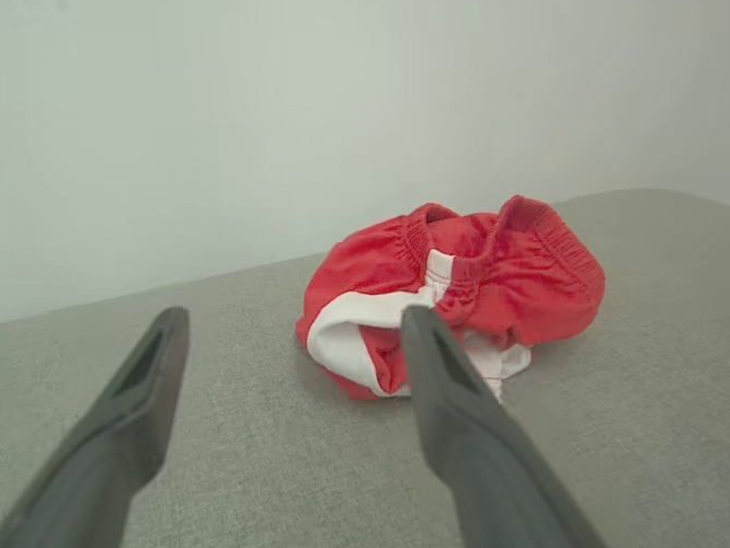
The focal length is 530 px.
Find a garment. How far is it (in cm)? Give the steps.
Pixel: (500, 271)
Edge pixels: (304, 312), (604, 286)
Size in the image = sqrt((604 - 304)^2 + (312 - 286)^2) = 301 px
True size: about 17.6 cm
Depth = focal length * true size / size in the image = 530 * 17.6 / 301 = 31.0 cm
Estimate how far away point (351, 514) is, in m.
0.241
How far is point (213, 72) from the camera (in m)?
0.574
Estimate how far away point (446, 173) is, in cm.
71.2
